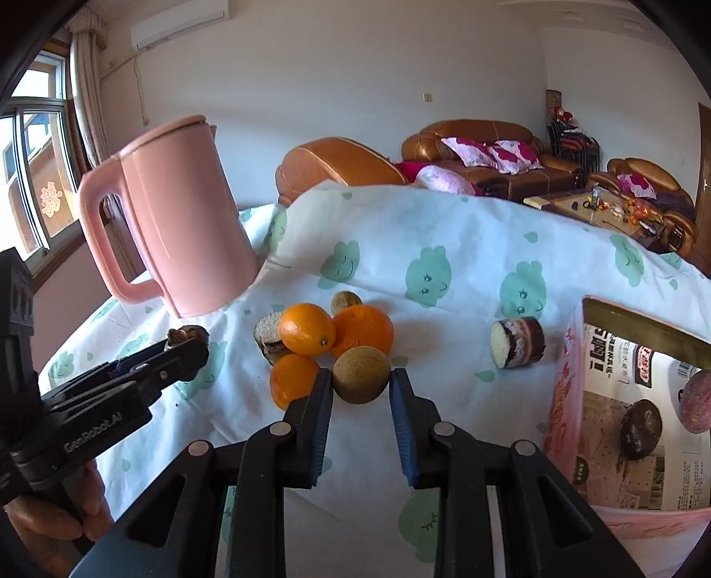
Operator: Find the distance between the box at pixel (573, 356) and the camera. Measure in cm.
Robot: 12.4cm
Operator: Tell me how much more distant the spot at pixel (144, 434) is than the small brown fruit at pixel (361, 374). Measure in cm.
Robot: 5.0cm
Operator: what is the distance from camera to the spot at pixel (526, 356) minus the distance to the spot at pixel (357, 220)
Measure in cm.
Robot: -13.6cm
